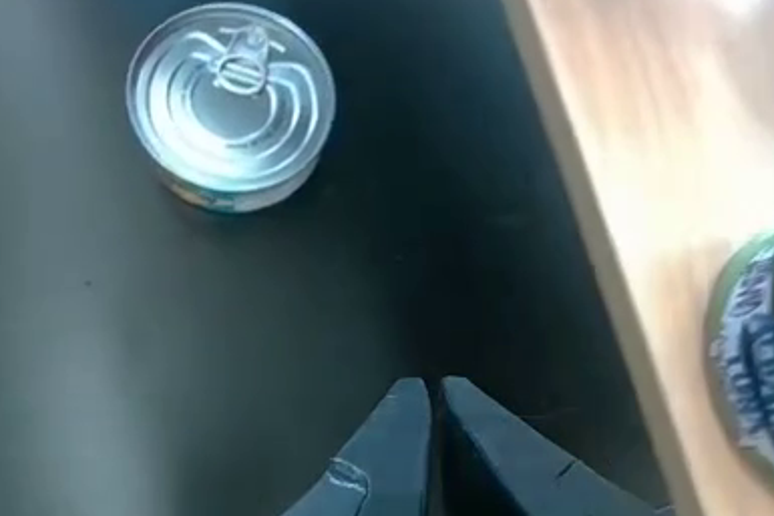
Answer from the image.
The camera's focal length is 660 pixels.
- Confirm or deny: the silver-lidded can at (232, 101) is wider than 11 cm.
- no
